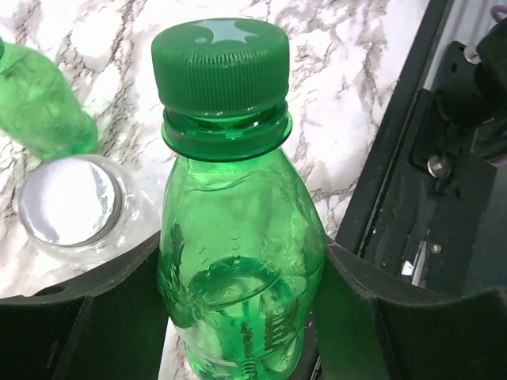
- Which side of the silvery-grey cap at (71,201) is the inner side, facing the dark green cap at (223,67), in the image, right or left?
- right
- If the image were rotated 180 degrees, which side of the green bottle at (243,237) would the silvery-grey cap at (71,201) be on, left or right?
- right
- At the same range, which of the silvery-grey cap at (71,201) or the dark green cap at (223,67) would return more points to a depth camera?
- the silvery-grey cap
